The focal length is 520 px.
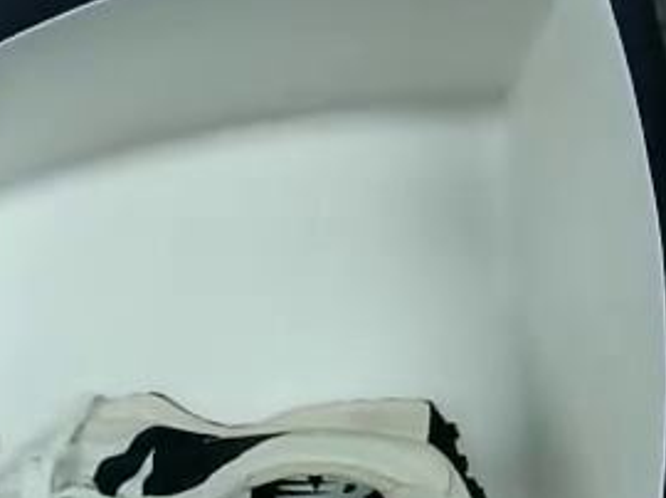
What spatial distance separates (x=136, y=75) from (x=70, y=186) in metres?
0.12

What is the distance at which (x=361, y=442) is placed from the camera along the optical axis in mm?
204

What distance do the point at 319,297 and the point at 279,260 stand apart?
0.03 meters

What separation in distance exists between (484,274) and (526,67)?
111 millimetres

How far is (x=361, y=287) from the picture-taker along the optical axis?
0.27 meters

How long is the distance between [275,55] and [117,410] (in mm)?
202

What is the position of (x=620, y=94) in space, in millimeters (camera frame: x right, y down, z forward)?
(82, -51, 135)

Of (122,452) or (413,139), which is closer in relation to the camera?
(122,452)

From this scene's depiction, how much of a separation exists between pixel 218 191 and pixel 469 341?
0.16m

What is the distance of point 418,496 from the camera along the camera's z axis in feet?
0.59

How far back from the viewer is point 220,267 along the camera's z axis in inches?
11.24

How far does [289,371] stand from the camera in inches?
10.71

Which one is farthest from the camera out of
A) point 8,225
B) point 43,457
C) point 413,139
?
point 8,225

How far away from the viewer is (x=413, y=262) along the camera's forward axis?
0.27 metres

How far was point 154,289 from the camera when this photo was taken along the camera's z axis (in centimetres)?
28.9

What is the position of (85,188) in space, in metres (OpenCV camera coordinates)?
(-0.157, -0.046, 0.306)

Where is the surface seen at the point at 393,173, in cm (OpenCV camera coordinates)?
(3.2, -4.1, 28.1)

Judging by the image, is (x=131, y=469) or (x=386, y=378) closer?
(x=131, y=469)

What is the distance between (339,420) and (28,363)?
0.686 ft

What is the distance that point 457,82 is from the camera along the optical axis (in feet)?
0.85

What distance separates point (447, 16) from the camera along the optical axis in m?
0.19

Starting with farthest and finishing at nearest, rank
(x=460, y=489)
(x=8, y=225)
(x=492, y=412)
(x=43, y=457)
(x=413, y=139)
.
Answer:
1. (x=8, y=225)
2. (x=413, y=139)
3. (x=492, y=412)
4. (x=43, y=457)
5. (x=460, y=489)
